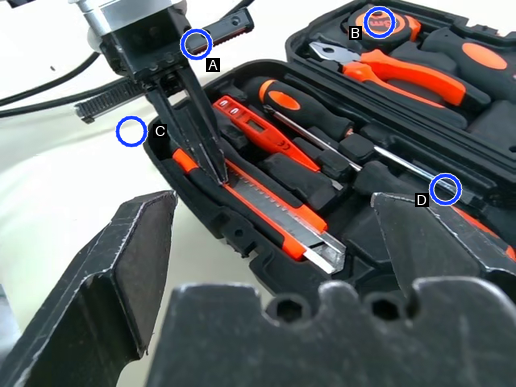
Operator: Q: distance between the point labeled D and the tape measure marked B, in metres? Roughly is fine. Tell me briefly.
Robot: Looks like 0.19 meters.
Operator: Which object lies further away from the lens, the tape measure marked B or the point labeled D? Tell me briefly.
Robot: That's the tape measure marked B.
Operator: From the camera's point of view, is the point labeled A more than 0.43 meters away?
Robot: no
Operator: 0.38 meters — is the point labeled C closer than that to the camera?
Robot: yes
